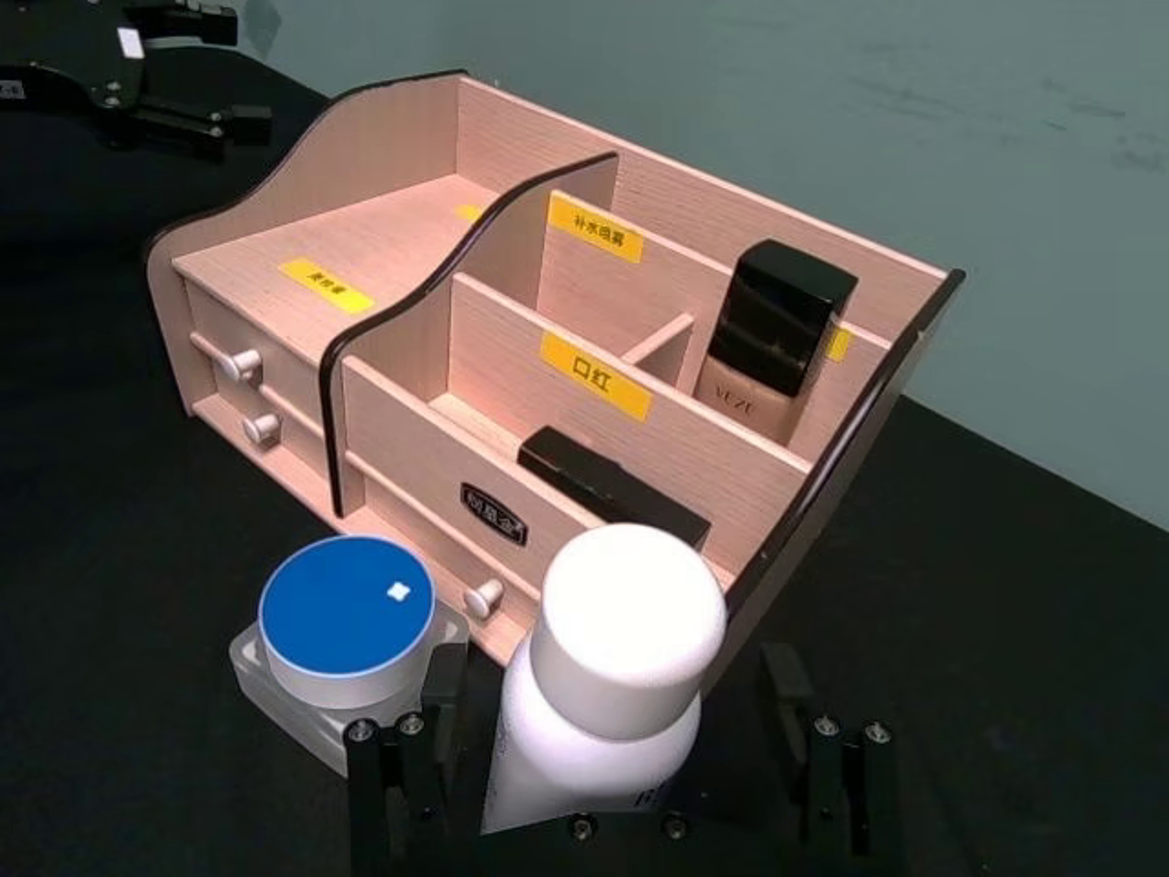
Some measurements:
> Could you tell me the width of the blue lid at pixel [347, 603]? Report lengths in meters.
about 0.053 m
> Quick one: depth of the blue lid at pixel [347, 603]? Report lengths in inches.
about 8.9 in
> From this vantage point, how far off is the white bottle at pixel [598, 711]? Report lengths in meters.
about 0.132 m
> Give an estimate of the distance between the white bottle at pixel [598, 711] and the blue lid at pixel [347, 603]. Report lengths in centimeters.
about 12.2 cm
